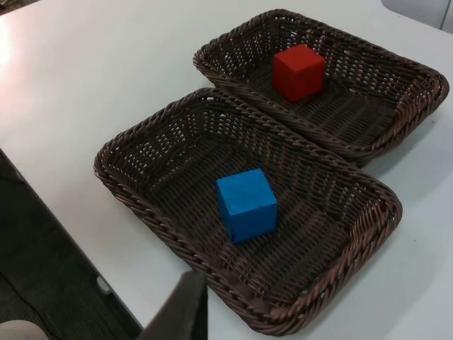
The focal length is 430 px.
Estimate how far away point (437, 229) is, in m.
0.463
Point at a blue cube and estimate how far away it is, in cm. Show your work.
Pixel: (246, 203)
Edge pixels: (237, 173), (258, 237)
Size in the image = sqrt((258 - 237)**2 + (237 - 173)**2) = 67 px
Physical size ~ 7.0 cm
Depth = focal length * physical size / size in the image = 430 * 7.0 / 67 = 44.9 cm
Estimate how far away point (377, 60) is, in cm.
57.7
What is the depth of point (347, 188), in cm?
44.5
